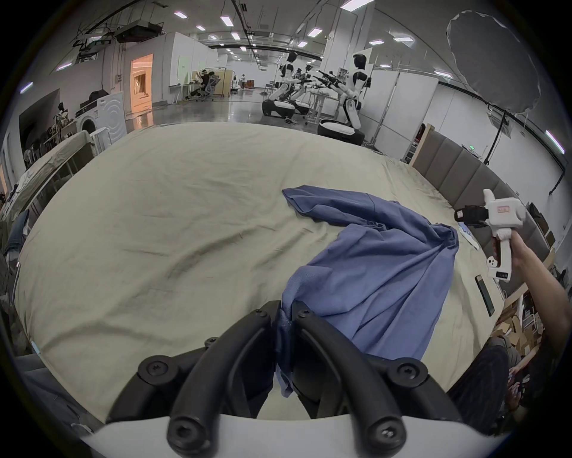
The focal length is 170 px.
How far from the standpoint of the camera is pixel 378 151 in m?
2.766

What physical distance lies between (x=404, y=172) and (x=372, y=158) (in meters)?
0.201

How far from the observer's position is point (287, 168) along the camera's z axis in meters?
0.418

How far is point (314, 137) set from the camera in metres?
0.719

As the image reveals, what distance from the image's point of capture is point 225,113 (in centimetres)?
312.7

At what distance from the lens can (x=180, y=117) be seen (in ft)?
8.916

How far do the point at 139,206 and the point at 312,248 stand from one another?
0.325 metres

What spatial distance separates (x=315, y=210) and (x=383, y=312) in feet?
0.643

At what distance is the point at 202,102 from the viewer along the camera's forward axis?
423.3cm

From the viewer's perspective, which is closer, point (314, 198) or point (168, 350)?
point (168, 350)

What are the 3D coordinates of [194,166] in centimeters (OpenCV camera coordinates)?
(-22.3, -15.6, 35.7)

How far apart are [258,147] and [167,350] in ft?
1.786

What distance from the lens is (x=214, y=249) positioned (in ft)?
0.704

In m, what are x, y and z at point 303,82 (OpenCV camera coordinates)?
(0.359, -3.049, 2.603)

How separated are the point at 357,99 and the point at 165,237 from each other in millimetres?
2715

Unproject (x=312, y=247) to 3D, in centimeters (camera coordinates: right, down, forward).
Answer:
(4.0, 2.6, 25.1)

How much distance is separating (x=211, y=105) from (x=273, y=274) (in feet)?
18.730

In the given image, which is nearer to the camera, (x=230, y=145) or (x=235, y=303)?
(x=235, y=303)

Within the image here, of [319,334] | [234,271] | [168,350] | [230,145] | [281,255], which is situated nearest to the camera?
[319,334]

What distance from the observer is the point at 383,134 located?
8.368 ft

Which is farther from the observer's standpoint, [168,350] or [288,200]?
[288,200]

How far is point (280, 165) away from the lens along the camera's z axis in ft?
1.391

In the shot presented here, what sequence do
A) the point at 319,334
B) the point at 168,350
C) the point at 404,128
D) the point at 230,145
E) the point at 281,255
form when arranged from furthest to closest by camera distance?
1. the point at 404,128
2. the point at 230,145
3. the point at 281,255
4. the point at 168,350
5. the point at 319,334
